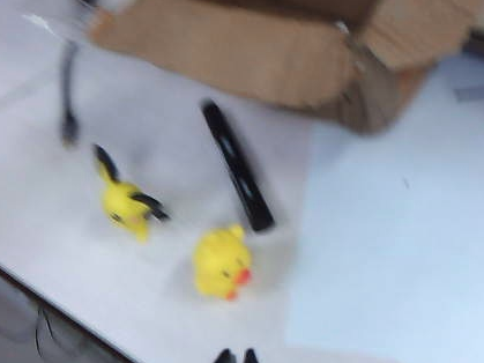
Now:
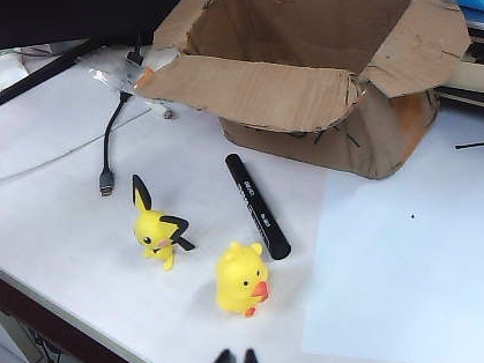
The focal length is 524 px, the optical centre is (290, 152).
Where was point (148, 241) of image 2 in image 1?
[117, 218]
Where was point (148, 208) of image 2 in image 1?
[115, 180]
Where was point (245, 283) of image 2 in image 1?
[226, 275]
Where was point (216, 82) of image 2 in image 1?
[186, 36]
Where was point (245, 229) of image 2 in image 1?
[224, 194]
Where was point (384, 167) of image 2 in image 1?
[377, 124]
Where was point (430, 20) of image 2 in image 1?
out of view
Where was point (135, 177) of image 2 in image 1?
[97, 148]
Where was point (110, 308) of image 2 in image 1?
[80, 287]
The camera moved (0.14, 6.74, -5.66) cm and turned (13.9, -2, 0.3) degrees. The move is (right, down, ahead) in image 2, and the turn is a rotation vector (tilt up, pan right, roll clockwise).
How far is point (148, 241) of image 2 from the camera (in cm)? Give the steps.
Same point in image 1: (117, 218)
Lens distortion: small
Corrected for the turn = (117, 218) rotated by (-13.9, 2, -0.3) degrees = (128, 353)
Shift in y = 353 − 241 = 112 px
Pixels from centre = 353 − 152 = 201 px
Depth = (focal length × move down − pixels from centre × move ahead) ÷ shift = (524 × 6.74 − 201 × (-5.66)) ÷ 112 = (3531.76 − (-1137.66)) ÷ 112 = 4669.42 ÷ 112 = 41.7 cm
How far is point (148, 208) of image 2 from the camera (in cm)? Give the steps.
Same point in image 1: (115, 180)
Lens distortion: small
Corrected for the turn = (115, 180) rotated by (-13.9, 2, -0.3) degrees = (129, 312)
Shift in y = 312 − 208 = 104 px
Pixels from centre = 312 − 152 = 160 px
Depth = (focal length × move down − pixels from centre × move ahead) ÷ shift = (524 × 6.74 − 160 × (-5.66)) ÷ 104 = (3531.76 − (-905.6)) ÷ 104 = 4437.36 ÷ 104 = 42.7 cm
